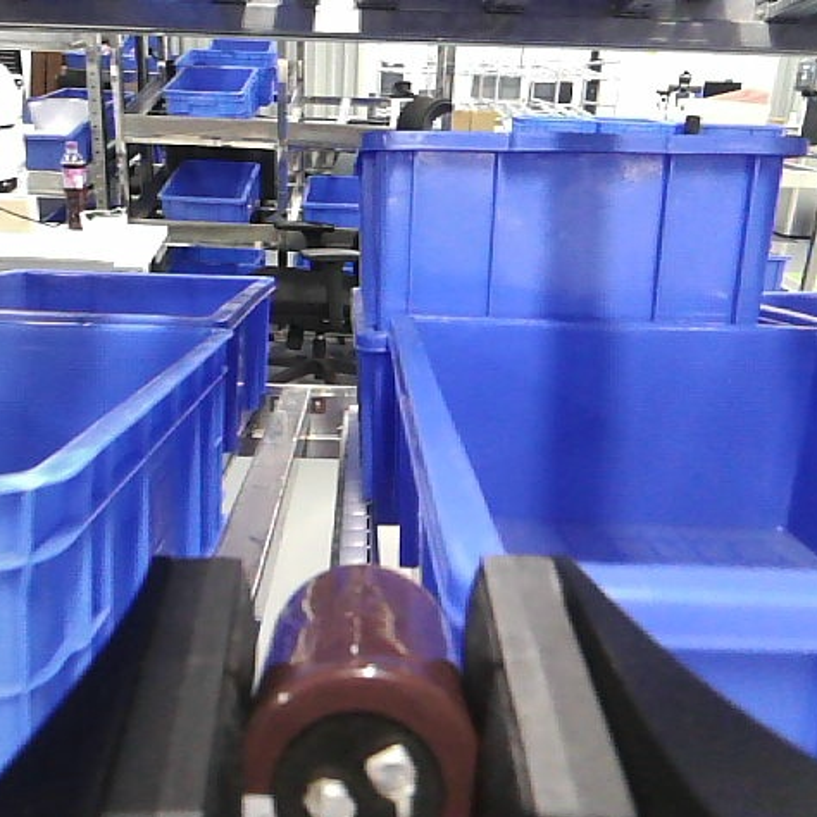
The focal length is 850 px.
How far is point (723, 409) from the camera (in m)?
0.666
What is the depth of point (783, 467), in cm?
67.1
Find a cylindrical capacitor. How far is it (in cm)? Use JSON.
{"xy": [359, 714], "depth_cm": 9.4}
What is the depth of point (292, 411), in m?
1.026
